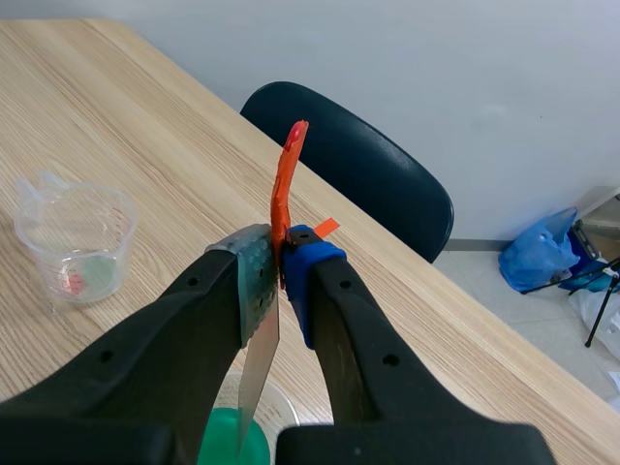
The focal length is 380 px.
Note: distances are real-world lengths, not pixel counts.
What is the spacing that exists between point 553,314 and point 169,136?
6.186 ft

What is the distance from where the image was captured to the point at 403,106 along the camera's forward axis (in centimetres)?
110.9

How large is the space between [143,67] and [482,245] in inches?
64.40

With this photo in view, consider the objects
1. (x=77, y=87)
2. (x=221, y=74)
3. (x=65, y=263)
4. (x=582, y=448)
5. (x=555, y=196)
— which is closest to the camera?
(x=65, y=263)

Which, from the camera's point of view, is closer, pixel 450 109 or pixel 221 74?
pixel 221 74

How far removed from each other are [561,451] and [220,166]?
571 millimetres

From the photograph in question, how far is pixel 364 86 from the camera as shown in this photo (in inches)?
40.59

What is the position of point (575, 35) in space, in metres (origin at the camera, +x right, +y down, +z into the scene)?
(0.735, -0.550, 1.055)

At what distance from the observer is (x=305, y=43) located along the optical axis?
90.5 centimetres

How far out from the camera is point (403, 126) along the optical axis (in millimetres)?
1167

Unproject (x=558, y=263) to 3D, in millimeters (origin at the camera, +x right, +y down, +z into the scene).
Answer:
(1055, 148, 1630)

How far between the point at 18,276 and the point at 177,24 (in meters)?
0.661

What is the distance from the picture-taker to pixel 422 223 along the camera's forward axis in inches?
23.31

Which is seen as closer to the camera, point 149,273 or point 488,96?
point 149,273

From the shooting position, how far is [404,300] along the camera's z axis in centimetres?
50.9

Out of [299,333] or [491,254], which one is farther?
[491,254]

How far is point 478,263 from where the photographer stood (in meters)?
1.848

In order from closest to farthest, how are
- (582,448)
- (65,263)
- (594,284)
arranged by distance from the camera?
(65,263), (582,448), (594,284)

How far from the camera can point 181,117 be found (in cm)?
62.7

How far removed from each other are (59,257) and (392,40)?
90.5cm

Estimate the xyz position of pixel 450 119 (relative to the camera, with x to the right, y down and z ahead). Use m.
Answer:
(0.426, -0.348, 1.190)

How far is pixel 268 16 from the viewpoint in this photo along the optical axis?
843mm

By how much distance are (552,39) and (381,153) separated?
2.625 ft
